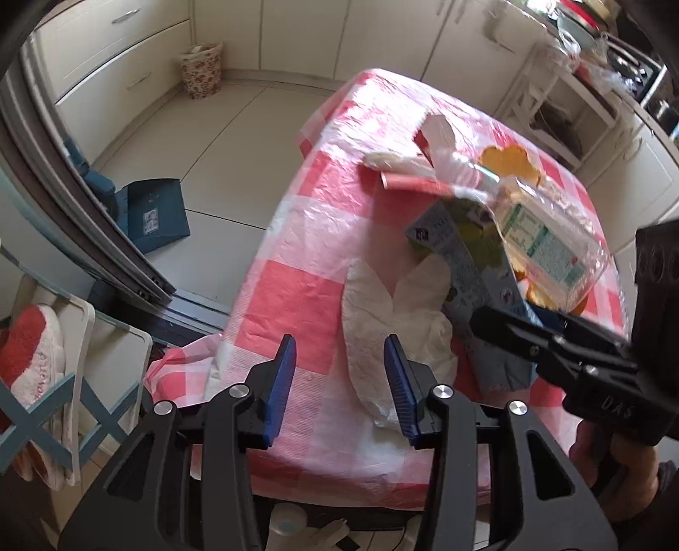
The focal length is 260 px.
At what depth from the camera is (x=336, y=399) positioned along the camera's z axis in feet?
0.431

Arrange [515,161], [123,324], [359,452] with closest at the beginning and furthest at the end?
[359,452], [515,161], [123,324]

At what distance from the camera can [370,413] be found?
0.131 meters

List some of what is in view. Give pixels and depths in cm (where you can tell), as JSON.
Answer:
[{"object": "blue dustpan", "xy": [152, 212], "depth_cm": 61.8}, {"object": "red slipper", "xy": [29, 356]}, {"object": "floral waste bin", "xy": [202, 70], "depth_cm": 76.9}, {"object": "red wrapper", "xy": [407, 180]}]

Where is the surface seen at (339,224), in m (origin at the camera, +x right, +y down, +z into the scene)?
(0.001, -0.035, 0.181)

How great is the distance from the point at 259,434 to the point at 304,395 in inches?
2.76

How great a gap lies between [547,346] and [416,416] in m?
0.076

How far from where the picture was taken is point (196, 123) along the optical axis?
817mm

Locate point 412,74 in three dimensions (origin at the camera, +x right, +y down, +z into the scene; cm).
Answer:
(31.6, -84.9, 83.1)

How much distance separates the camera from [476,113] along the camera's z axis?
0.323 m

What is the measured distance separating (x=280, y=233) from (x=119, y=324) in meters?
0.401

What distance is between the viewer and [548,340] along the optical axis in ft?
0.300

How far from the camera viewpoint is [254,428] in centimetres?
6.4

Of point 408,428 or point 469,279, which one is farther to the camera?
point 469,279

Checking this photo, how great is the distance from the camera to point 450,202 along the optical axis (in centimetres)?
13.8

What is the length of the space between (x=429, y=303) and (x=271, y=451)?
0.124 meters

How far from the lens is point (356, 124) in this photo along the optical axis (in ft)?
0.781

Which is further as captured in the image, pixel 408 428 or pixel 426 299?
pixel 426 299
